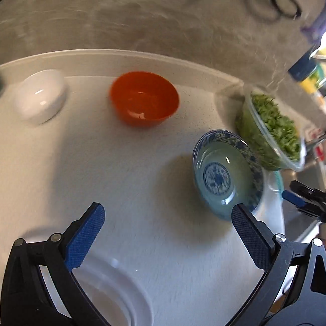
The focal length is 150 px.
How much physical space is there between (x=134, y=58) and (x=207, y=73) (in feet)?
0.556

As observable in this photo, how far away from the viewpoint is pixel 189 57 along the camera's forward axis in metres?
0.270

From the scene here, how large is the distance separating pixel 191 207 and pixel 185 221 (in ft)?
0.085

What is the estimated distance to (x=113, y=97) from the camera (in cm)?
24.5

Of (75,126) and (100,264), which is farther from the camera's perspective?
(75,126)

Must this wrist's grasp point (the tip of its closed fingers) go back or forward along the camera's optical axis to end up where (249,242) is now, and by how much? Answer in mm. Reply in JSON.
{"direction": "back", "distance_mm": 58}

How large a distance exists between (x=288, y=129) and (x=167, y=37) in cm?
37.7

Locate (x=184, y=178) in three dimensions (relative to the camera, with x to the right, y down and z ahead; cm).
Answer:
(3.6, 2.5, 25.5)

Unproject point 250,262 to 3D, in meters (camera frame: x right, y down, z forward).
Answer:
(0.171, 0.199, 0.224)

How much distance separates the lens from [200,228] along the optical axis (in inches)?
8.77

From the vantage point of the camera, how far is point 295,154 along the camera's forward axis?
29.6cm

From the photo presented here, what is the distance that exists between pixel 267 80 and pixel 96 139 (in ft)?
1.527

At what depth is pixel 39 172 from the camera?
0.632 feet

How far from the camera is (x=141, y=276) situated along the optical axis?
0.570ft

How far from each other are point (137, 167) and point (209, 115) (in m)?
0.203

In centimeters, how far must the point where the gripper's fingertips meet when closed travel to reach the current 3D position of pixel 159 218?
9.7

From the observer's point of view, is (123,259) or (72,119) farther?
(72,119)

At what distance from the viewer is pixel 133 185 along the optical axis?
0.740 feet

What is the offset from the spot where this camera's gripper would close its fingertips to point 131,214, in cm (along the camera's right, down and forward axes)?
(-5.0, 3.6, 7.8)

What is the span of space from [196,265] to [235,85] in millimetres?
420

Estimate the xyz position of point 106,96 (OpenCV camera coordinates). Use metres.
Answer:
(-0.114, -0.133, 0.278)

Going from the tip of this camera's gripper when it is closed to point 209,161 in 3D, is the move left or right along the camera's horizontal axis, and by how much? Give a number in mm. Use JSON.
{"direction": "right", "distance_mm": 76}

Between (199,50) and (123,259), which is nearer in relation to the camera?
(123,259)

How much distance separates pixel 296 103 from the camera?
0.407m

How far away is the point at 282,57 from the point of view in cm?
23.6
